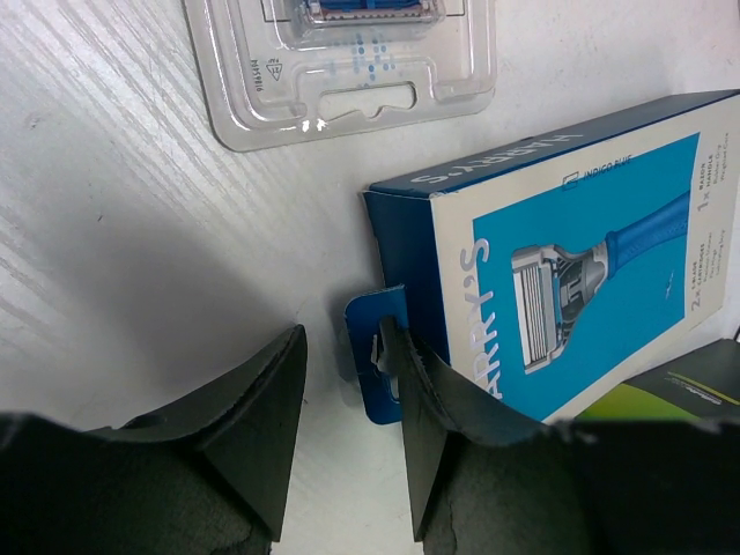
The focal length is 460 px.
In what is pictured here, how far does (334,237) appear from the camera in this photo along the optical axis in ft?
0.49

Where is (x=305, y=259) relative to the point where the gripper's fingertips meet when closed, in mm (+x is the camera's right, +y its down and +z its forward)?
(-15, -25, -3)

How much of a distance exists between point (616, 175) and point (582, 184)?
2.1 cm

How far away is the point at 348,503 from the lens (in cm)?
18.2

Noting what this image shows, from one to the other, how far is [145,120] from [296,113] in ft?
0.13

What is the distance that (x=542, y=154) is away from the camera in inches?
5.81

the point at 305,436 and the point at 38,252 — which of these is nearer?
the point at 38,252

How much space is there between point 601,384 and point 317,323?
12.9 cm

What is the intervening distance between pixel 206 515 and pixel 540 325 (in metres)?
0.13

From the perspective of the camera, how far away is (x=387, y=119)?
0.15m

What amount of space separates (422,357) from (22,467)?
89 millimetres

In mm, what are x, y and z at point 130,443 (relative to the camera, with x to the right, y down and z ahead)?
(-22, 15, 42)

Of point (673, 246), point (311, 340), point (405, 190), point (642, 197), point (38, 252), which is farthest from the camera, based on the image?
point (673, 246)

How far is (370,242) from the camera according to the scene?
15.7cm

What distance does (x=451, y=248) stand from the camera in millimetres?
130

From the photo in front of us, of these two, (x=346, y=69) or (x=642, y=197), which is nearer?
(x=346, y=69)

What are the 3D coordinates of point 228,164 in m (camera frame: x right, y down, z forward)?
(-0.039, -0.033, 0.127)

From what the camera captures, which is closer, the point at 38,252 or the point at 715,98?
the point at 38,252

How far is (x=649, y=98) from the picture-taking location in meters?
0.22

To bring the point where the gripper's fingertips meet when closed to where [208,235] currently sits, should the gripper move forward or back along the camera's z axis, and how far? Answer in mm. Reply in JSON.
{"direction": "back", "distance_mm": 20}

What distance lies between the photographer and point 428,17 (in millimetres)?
138

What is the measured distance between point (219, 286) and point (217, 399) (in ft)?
0.18

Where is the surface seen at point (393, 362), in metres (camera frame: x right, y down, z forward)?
(0.008, 0.024, 0.138)

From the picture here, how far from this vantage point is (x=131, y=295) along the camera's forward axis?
4.81 inches

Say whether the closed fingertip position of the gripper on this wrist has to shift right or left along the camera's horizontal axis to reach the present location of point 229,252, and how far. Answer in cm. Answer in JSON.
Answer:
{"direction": "left", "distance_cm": 3.6}

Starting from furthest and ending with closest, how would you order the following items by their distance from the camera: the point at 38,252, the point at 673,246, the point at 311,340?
the point at 673,246 > the point at 311,340 > the point at 38,252

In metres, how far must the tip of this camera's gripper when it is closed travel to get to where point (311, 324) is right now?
0.01
